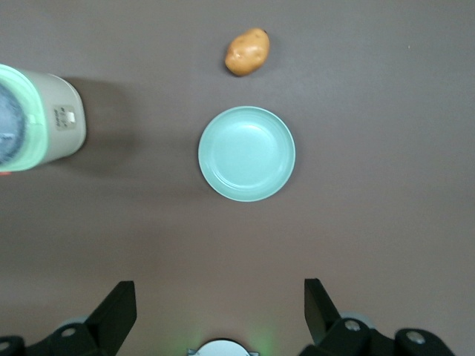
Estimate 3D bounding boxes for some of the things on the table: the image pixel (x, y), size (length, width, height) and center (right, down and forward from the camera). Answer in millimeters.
- turquoise plate: [246, 153]; [195, 191, 19]; [19, -48, 601] mm

